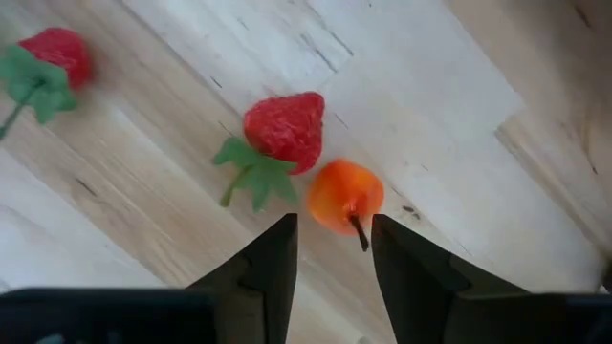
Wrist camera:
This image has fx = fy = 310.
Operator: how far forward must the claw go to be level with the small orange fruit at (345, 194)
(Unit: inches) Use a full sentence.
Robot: The forward offset of the small orange fruit at (345, 194) from the gripper's fingertips along the tool axis is 0.7 in.
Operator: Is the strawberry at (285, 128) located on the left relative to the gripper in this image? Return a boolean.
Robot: True
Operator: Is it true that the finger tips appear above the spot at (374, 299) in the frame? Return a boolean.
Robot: True.
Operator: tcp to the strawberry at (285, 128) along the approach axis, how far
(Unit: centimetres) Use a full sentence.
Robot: The approach-axis offset between the TCP and the strawberry at (285, 128) is 1.7 cm.
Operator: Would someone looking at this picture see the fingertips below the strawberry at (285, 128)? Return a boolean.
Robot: True.
